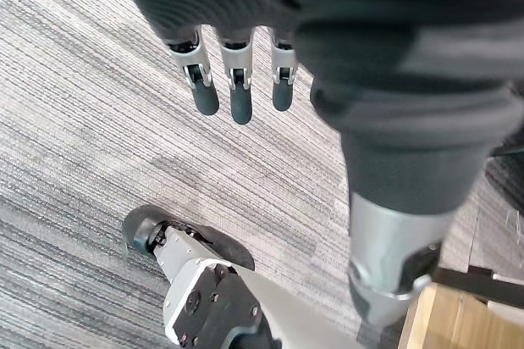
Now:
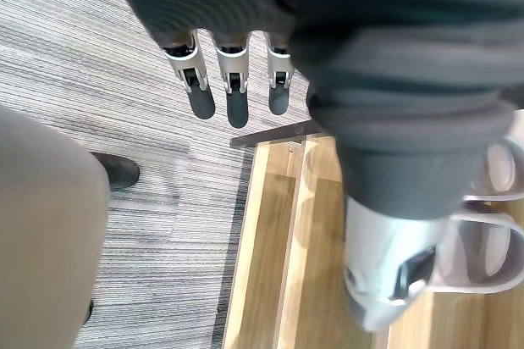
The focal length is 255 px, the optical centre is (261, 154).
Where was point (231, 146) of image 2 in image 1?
hidden
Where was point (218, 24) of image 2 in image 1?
on the gripper
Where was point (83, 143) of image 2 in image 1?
[208, 212]
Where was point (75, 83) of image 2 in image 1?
[226, 139]
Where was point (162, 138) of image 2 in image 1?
[292, 229]
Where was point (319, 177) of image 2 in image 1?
out of view
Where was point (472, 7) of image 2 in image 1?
on the gripper
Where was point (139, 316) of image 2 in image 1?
out of view
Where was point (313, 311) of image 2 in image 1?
out of view
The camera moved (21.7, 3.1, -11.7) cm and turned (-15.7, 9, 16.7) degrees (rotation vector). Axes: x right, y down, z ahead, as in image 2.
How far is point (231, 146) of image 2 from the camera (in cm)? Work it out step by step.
Same point in image 1: hidden, so can't triangulate
Depth by eye ≈ 62.9 cm
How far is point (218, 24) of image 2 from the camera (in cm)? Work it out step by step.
Same point in image 1: it moves with the camera, so can't triangulate
Depth by eye ≈ 7.7 cm
